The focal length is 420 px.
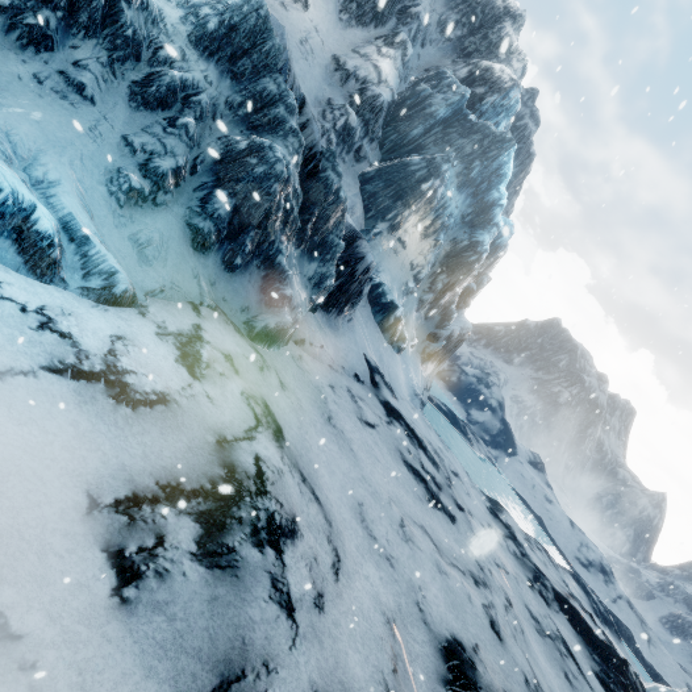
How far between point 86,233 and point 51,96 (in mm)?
2689

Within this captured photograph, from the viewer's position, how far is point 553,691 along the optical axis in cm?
1033

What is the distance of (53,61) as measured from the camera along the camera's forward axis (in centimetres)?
696

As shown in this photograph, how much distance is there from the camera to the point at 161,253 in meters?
7.68

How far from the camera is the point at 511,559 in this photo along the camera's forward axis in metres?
15.7

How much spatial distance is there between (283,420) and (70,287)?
4040 millimetres

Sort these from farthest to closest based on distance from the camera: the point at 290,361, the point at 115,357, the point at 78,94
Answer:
1. the point at 290,361
2. the point at 78,94
3. the point at 115,357

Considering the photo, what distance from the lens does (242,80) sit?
1002 cm

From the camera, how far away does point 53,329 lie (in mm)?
5023

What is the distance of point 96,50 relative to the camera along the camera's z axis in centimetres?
748

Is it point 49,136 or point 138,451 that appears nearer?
point 138,451

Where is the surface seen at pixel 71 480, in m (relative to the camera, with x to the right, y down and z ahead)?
(-2.56, 1.26, 4.11)

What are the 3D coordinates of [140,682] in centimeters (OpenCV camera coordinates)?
(-158, 259, 337)

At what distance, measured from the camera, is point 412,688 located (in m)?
6.00

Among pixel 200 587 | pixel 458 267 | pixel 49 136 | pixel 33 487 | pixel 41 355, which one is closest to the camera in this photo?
pixel 33 487

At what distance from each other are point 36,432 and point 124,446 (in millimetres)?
846

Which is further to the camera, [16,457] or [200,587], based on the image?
[200,587]

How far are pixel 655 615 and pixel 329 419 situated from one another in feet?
248

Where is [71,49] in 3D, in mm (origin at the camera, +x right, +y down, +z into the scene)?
(-4536, -4936, 7195)

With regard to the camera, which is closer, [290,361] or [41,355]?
[41,355]

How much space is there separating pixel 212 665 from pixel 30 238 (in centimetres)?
504

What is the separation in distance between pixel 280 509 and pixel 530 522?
3820cm

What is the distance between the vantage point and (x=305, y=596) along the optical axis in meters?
5.12
